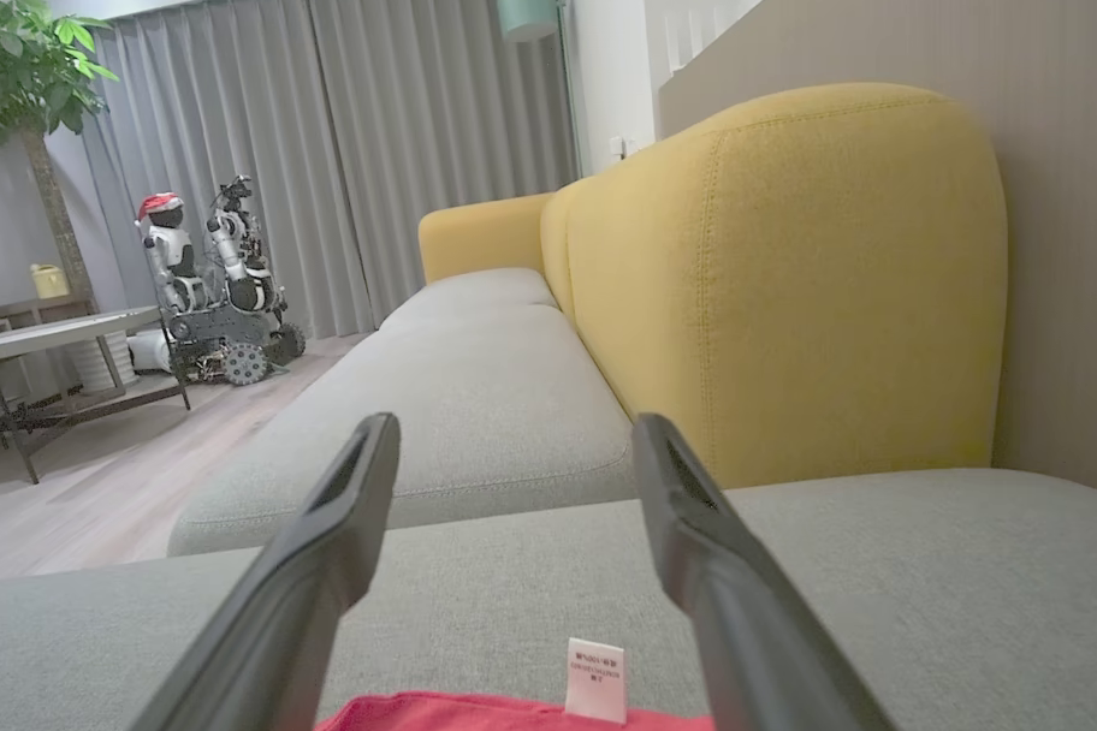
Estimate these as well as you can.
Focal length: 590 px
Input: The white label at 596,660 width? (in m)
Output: 0.025 metres
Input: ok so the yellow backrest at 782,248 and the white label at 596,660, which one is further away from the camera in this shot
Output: the yellow backrest
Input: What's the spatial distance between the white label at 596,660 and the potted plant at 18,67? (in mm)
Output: 3728 millimetres
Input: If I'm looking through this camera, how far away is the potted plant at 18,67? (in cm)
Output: 267.9 centimetres
